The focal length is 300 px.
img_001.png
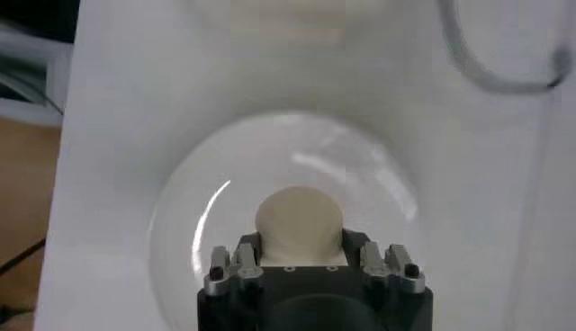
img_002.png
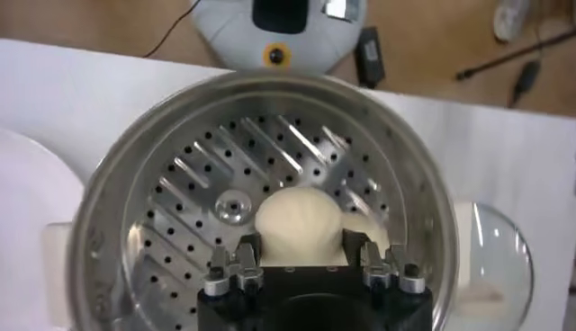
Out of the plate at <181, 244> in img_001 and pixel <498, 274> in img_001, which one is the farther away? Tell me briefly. Pixel <498, 274> in img_001 is farther.
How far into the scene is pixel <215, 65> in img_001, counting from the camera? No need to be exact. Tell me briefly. Pixel <215, 65> in img_001 sits about 333mm away.
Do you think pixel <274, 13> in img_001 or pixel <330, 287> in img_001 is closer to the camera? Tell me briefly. Pixel <330, 287> in img_001, it seems.
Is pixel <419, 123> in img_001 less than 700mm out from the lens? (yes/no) yes
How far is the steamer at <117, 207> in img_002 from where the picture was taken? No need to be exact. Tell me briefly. Its depth is about 249mm.
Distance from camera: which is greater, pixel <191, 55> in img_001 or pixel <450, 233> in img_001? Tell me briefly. The farther one is pixel <450, 233> in img_001.
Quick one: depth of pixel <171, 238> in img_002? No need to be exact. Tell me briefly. It's about 280mm away.
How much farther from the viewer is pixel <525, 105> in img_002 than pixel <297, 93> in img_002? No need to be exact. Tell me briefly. It's 1034mm deeper.
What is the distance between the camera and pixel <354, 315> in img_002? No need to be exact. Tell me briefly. I'd estimate 126mm.
